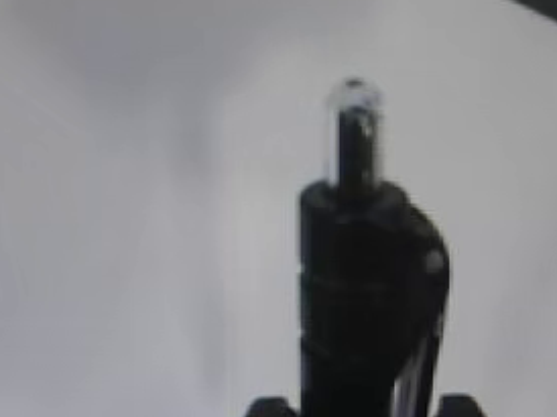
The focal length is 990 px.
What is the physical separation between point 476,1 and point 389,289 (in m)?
0.261

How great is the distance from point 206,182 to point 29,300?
67 mm

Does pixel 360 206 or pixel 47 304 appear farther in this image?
pixel 47 304

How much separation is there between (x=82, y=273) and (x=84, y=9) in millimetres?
87

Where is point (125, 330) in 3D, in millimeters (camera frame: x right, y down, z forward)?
(-49, 39, 325)

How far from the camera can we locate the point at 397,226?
0.102 m

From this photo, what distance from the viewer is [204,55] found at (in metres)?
0.337

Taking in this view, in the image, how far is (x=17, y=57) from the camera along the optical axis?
0.333 metres

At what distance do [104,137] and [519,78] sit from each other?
0.142m

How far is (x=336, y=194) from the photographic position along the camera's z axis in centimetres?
10.3

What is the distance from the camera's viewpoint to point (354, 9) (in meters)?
0.341

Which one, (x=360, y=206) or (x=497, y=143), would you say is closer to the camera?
(x=360, y=206)

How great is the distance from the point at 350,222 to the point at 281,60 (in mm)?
242

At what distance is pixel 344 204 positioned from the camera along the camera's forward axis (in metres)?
0.102

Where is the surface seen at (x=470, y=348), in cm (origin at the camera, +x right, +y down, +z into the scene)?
(6.5, 4.7, 33.2)

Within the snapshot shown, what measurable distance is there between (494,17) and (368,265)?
26.1cm

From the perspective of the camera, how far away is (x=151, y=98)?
33.4 cm

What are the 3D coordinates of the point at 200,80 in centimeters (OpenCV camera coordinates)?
(-2.6, -4.3, 33.6)

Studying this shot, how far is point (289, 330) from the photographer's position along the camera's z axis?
329 millimetres

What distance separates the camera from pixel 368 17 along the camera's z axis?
341mm
